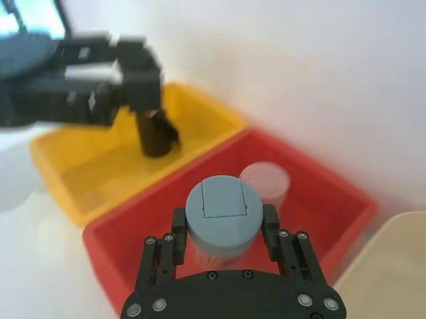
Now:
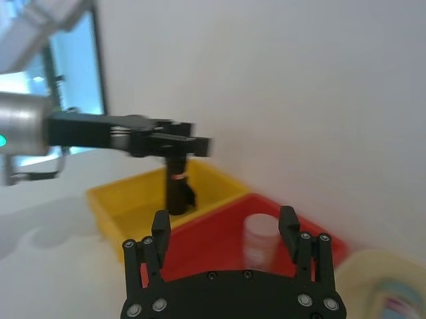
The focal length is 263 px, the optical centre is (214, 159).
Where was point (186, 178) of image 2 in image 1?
[163, 112]
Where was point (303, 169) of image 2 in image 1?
[322, 96]
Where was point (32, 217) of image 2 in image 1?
out of view
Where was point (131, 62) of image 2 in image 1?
out of view
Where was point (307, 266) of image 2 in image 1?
on the gripper
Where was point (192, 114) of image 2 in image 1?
[165, 17]
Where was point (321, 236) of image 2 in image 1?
on the gripper
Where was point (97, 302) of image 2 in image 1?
[62, 282]
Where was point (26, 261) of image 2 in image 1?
out of view
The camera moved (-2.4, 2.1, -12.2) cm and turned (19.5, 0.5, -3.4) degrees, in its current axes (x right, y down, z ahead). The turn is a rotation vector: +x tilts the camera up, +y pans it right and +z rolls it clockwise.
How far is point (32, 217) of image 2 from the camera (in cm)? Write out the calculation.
Match in image 1: out of view, so can't triangulate
Estimated depth ≈ 49.0 cm
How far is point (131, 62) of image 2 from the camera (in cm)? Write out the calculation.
Match in image 1: out of view, so can't triangulate
Estimated depth ≈ 73.8 cm
